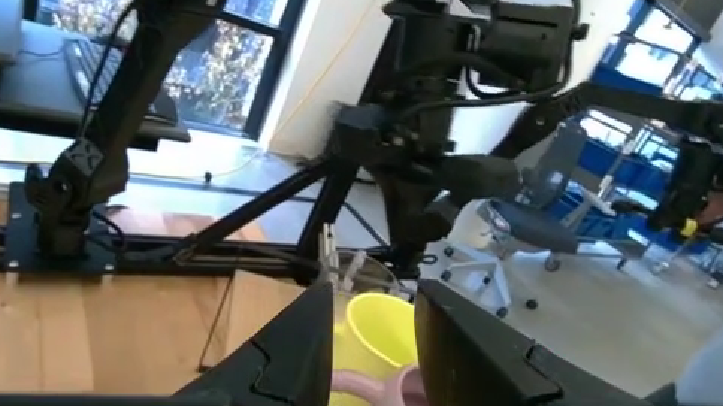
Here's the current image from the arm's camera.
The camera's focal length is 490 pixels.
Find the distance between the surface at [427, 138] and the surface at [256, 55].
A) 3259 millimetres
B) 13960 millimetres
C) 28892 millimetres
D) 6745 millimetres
A
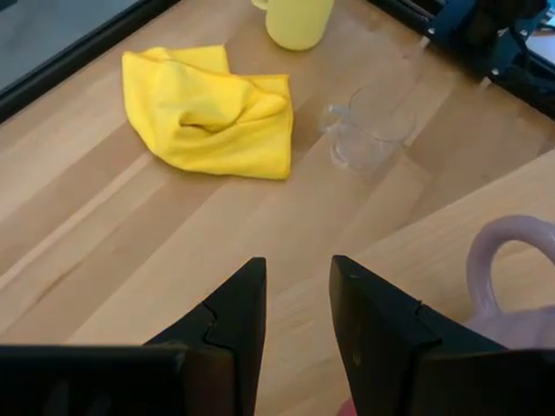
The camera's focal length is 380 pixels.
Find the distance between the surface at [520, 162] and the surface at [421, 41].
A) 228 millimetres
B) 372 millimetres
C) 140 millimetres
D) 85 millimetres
A
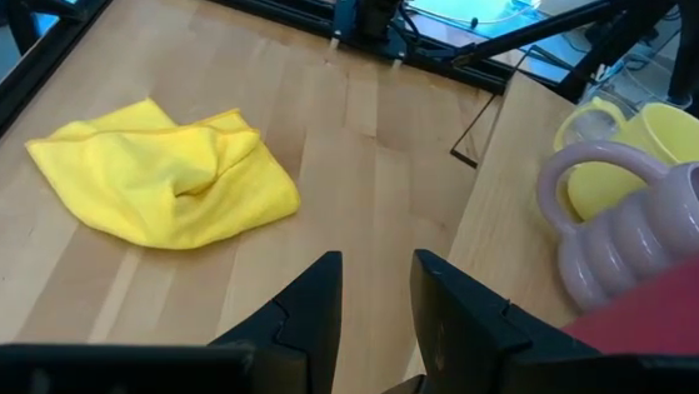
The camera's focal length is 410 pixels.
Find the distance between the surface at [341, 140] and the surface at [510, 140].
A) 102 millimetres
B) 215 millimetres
B
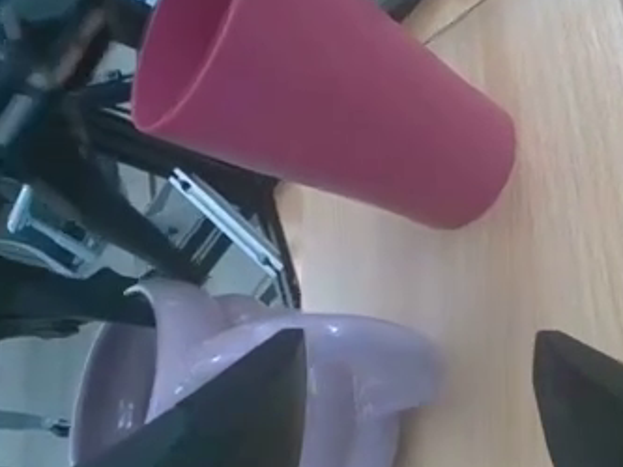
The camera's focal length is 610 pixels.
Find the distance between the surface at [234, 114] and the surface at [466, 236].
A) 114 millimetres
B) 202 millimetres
A
